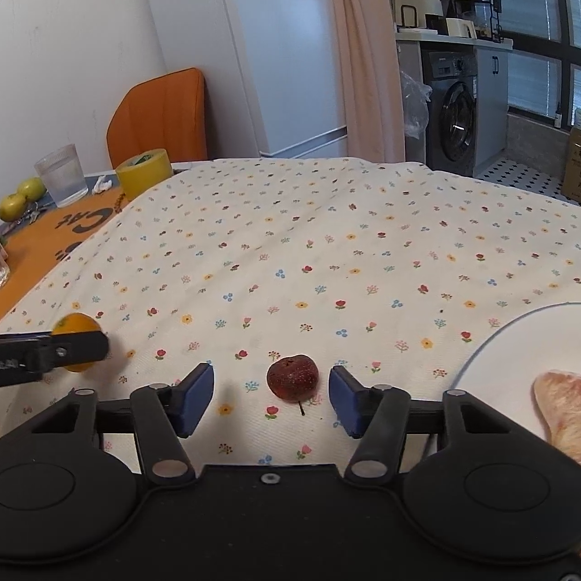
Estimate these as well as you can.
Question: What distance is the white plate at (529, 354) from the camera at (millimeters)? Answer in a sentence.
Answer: The white plate at (529, 354) is at a depth of 130 millimeters.

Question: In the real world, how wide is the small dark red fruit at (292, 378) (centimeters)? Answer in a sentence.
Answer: The small dark red fruit at (292, 378) measures 2.7 centimeters across.

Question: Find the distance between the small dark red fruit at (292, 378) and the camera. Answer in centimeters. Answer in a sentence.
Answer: The small dark red fruit at (292, 378) has a depth from the camera of 16.8 centimeters.

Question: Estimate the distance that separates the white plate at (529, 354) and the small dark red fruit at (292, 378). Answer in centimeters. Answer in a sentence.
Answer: The distance from the white plate at (529, 354) to the small dark red fruit at (292, 378) is 12.4 centimeters.

